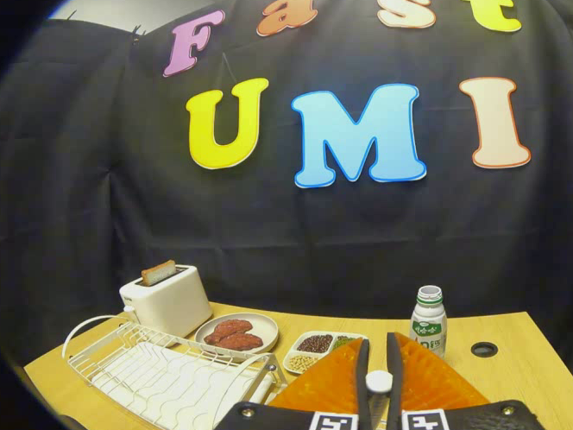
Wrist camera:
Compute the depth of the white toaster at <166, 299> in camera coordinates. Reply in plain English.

About 60 cm from the camera.

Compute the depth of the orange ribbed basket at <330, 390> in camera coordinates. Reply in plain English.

About 8 cm from the camera.

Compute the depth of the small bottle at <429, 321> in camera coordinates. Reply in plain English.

About 35 cm from the camera.

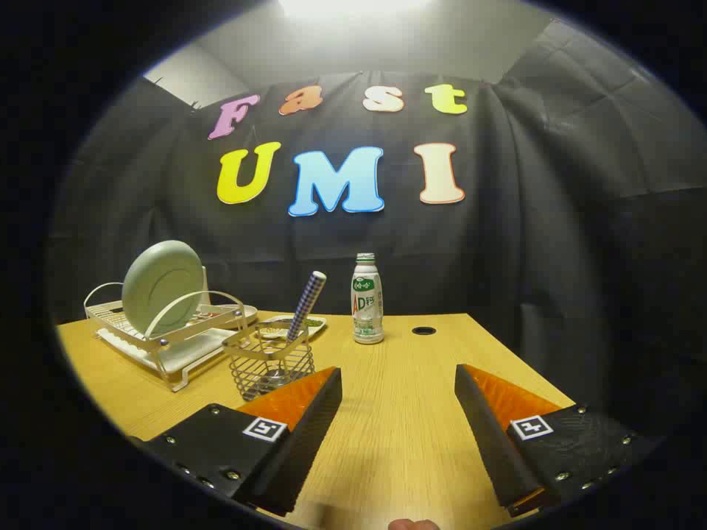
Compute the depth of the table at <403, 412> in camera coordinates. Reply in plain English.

About 22 cm from the camera.

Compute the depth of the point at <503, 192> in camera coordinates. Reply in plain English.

About 72 cm from the camera.

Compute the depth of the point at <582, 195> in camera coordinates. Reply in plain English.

About 45 cm from the camera.

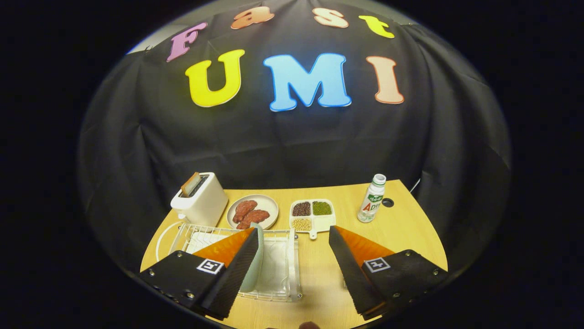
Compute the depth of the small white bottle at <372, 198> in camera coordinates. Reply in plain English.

About 39 cm from the camera.

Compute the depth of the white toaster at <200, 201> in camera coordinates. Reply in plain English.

About 41 cm from the camera.

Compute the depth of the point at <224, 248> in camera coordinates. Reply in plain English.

About 10 cm from the camera.

